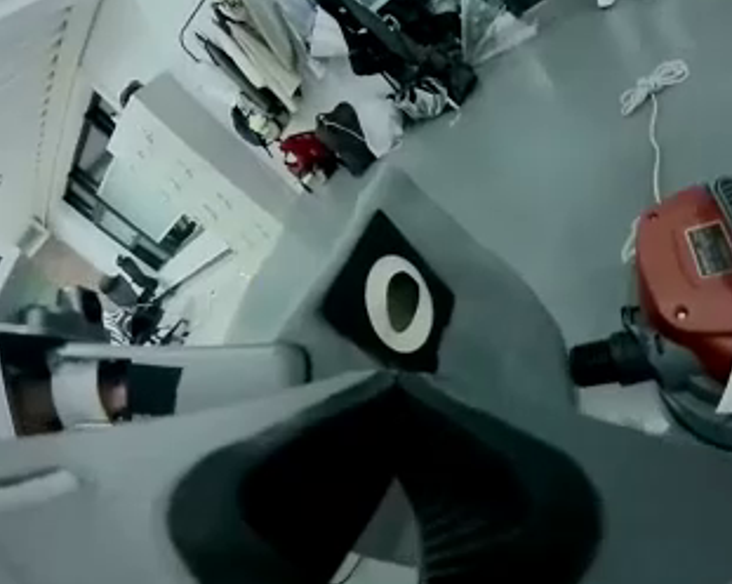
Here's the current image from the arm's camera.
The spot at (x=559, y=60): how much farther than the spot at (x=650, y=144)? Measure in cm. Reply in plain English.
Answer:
The spot at (x=559, y=60) sits 50.7 cm further back.
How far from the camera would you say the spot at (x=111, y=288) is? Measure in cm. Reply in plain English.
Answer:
Depth: 378.5 cm.
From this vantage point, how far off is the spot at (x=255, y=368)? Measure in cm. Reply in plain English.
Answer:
16.2 cm or so.
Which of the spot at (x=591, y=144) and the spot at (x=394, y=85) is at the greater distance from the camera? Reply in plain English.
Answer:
The more distant is the spot at (x=394, y=85).
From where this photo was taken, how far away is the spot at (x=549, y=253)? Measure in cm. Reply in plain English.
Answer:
90.9 cm.
